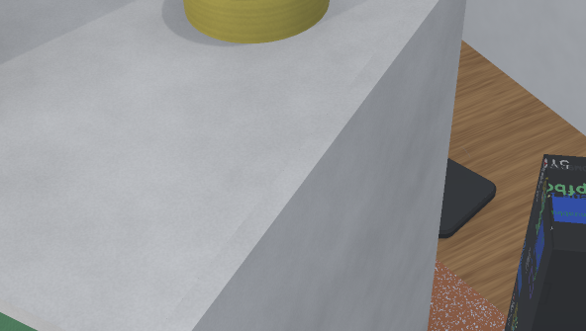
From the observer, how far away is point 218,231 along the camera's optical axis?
0.249 m

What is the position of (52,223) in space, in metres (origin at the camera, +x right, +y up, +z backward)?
(-0.074, -0.018, -0.254)

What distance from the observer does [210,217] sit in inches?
9.99

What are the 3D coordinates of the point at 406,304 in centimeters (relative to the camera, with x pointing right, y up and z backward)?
(6.2, -7.7, -46.1)

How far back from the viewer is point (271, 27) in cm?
31.7

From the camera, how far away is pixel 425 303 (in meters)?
0.510

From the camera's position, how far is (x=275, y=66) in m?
0.309

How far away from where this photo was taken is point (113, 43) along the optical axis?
325 mm

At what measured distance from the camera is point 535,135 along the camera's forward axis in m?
0.686

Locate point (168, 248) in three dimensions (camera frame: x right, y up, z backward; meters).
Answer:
(-0.037, -0.025, -0.245)

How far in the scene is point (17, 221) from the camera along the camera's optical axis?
256mm

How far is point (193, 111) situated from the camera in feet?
0.958
